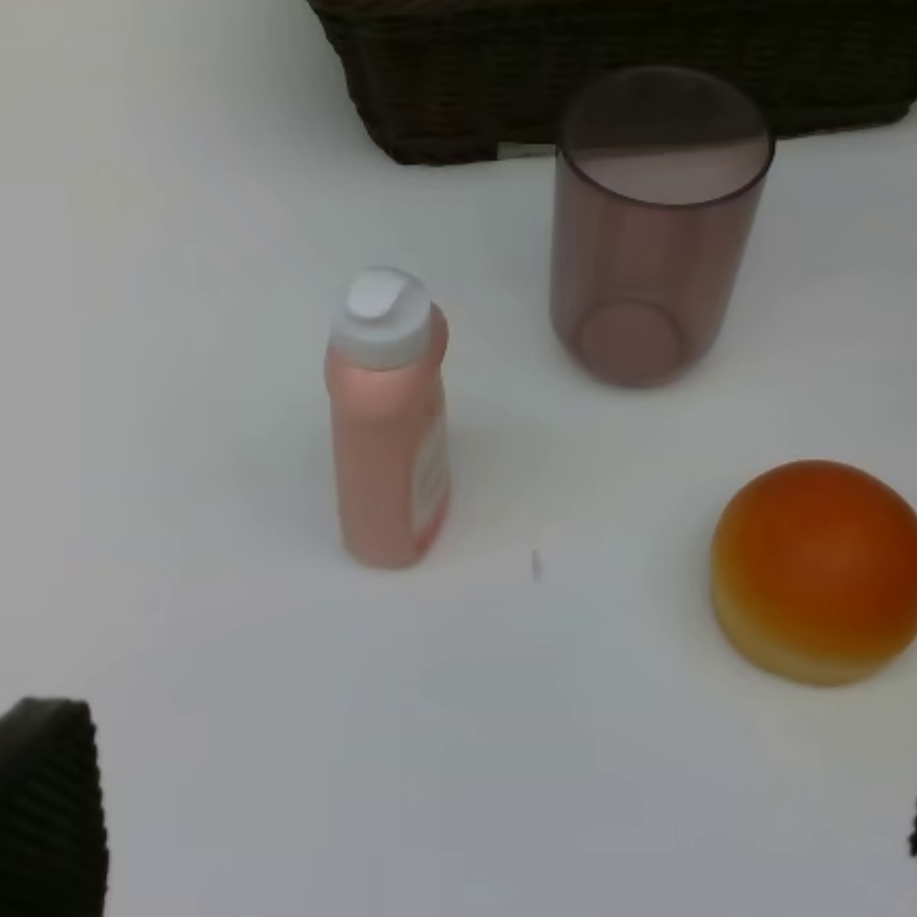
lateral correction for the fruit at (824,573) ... right
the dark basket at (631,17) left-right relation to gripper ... right
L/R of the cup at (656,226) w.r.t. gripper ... right
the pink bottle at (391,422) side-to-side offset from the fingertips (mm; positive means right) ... -25
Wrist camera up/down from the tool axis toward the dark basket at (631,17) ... up
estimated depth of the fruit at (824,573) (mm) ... 369
